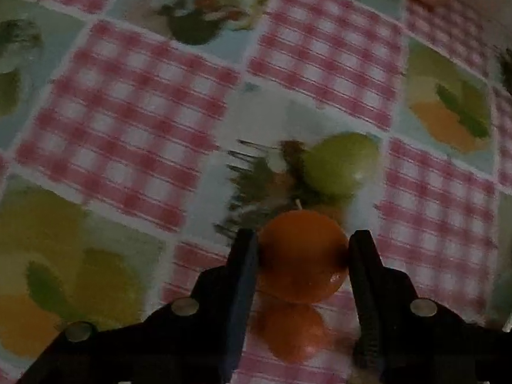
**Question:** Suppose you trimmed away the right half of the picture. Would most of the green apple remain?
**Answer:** no

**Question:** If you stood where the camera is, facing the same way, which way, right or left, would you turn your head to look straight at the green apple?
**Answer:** right

